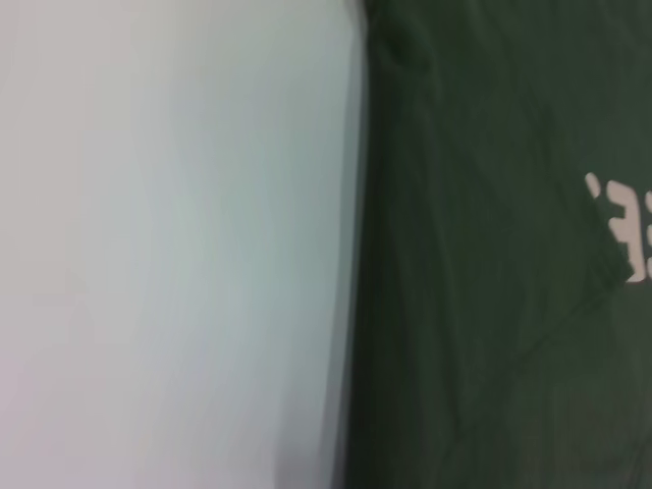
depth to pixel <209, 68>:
20 cm
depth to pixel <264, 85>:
21 cm
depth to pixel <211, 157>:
19 cm
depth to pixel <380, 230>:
23 cm
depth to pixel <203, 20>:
20 cm
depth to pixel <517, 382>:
27 cm
